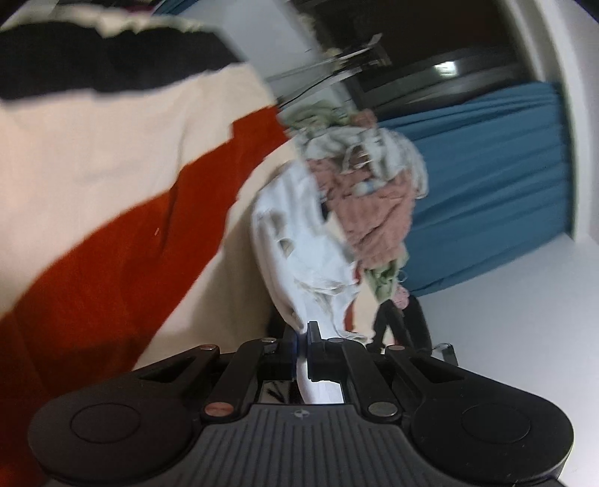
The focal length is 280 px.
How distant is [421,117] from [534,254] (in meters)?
1.523

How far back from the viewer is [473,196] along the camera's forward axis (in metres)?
1.607

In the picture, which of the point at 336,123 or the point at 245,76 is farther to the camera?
the point at 336,123

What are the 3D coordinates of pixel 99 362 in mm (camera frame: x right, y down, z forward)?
(-117, 58, 122)

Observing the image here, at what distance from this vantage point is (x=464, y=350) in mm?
1607

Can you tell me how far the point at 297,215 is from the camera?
1.395 feet

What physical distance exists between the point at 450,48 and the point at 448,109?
1.570 ft

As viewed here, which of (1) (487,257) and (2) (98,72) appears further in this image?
(1) (487,257)

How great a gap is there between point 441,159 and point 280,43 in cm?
117.4

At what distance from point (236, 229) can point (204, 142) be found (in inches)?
4.13

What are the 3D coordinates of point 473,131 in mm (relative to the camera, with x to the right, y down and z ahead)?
(1055, -799, 1335)

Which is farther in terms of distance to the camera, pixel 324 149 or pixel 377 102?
pixel 377 102

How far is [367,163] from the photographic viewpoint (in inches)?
44.84

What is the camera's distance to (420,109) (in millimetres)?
1461

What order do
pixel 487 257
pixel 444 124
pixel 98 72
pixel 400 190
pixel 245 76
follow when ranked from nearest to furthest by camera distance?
pixel 98 72 < pixel 245 76 < pixel 400 190 < pixel 444 124 < pixel 487 257

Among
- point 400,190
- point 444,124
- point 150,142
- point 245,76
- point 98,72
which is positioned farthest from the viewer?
point 444,124

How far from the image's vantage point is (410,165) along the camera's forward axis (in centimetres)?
124.9

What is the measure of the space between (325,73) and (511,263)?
1.993 metres

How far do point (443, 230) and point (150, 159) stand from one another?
1.953 meters

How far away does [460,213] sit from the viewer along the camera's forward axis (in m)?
1.686

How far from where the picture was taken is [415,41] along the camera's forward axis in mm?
1198

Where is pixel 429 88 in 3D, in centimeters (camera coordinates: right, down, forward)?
(80.9, -109.1, 137.5)

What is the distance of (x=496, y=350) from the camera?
57.04 inches
